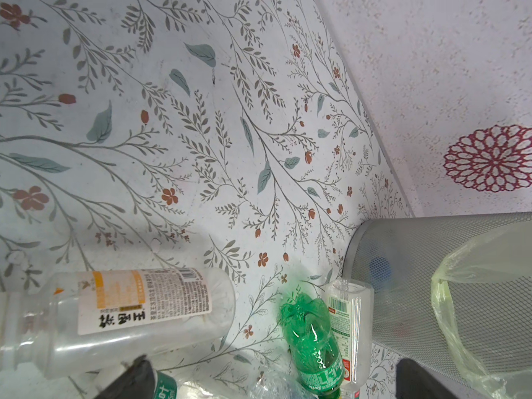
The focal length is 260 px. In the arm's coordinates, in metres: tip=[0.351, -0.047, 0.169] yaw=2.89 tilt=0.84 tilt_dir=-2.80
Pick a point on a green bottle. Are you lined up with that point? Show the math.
Green bottle: at (303, 312)
Where the gripper would land if lowered straight down: (164, 303)
Error right in the picture ~ 0.165 m
Error up in the picture ~ -0.052 m
Picture right, in the arm's axes = (cos(yaw), sin(yaw)) = (cos(2.89), sin(2.89)) = (-0.969, 0.249)
Picture up, in the arm's axes = (-sin(yaw), cos(yaw)) = (-0.249, -0.969)
Move = error right * picture right + error up * picture up = 0.165 * (-0.969, 0.249) + (-0.052) * (-0.249, -0.969) = (-0.147, 0.091) m
New position = tip + move = (0.351, -0.047) + (-0.147, 0.091) = (0.204, 0.044) m
Distance to move = sqrt((-0.147)**2 + 0.091**2) = 0.173 m
Lined up (within 0.02 m)? 0.173 >= 0.02, so no
